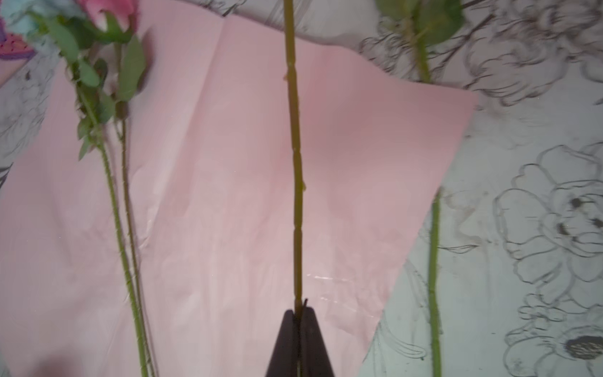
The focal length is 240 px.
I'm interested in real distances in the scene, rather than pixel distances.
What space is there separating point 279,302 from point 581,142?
10.43 inches

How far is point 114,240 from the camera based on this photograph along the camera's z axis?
1.009 feet

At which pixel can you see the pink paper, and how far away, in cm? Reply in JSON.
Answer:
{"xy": [220, 162], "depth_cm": 26.0}

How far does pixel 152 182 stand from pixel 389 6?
11.85 inches

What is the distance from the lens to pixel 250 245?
24.8 centimetres

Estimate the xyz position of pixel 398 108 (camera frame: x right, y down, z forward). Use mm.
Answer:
(83, -64, 209)

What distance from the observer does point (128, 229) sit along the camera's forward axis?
29.8cm

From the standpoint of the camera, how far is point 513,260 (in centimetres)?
18.4

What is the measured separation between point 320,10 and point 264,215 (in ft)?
0.635

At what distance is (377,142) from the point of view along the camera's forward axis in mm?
213

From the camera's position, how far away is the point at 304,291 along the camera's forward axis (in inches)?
9.14

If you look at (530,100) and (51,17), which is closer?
(530,100)

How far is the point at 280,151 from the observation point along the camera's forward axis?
0.788 feet

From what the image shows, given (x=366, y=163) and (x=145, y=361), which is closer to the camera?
(x=366, y=163)

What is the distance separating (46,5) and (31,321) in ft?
1.337

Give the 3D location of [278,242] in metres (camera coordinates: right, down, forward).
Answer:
(-0.023, 0.050, 0.240)

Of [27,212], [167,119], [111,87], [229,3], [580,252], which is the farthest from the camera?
[27,212]

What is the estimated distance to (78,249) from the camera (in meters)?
0.328
